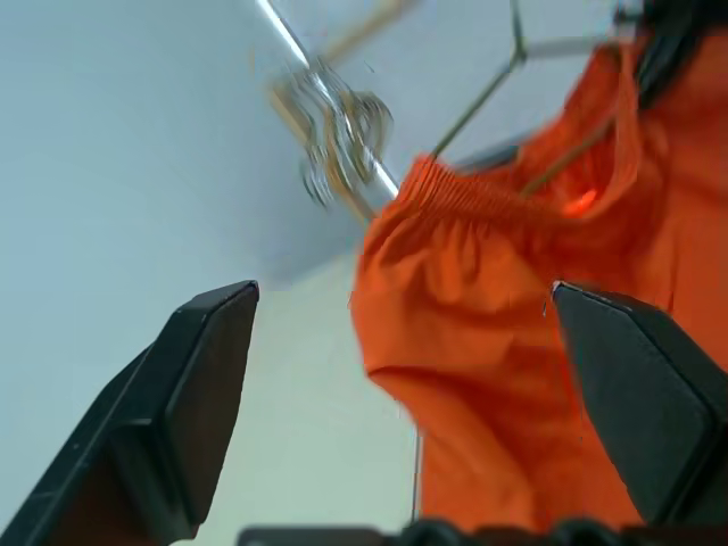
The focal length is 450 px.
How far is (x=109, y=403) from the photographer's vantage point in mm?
64

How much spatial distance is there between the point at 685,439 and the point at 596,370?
0.078 feet

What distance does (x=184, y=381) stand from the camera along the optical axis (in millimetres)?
66

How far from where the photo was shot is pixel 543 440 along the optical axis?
23.2 cm

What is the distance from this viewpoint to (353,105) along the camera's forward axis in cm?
76.7

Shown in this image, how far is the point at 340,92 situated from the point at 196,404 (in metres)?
0.727

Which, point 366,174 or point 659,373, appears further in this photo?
point 366,174

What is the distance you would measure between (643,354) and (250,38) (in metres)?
0.928

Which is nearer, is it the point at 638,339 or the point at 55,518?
the point at 55,518

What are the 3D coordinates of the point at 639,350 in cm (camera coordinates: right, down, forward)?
(4.8, 1.3, 7.5)

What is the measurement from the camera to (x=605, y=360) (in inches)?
3.32

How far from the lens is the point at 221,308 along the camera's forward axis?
0.268 feet

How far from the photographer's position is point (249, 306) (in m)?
0.097

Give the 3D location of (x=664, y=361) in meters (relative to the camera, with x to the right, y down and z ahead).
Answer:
(0.048, 0.014, 0.069)

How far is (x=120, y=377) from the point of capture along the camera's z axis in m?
0.067

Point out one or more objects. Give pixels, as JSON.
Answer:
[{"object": "shorts", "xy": [489, 341]}]

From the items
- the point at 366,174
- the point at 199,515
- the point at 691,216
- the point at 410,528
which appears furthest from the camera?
the point at 366,174
